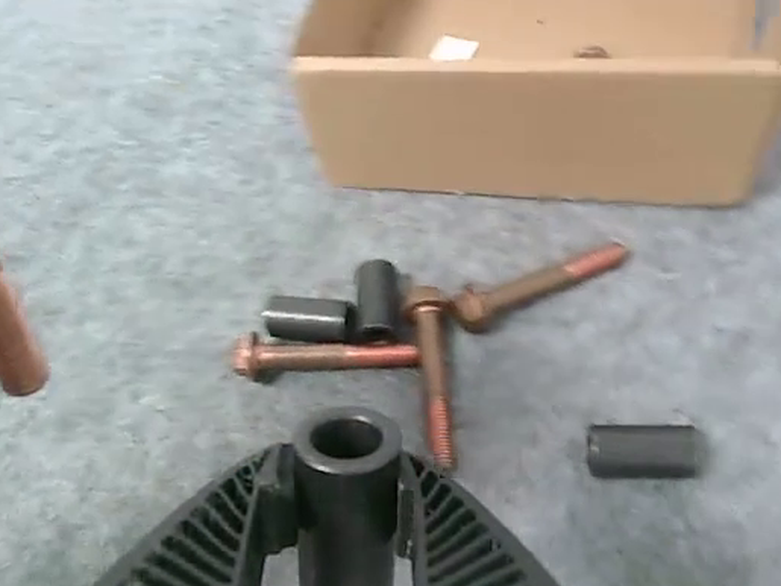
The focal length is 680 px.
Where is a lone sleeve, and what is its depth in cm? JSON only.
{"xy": [640, 450], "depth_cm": 22.7}
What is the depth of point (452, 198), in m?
0.320
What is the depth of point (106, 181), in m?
0.363
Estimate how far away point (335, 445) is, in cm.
12.8
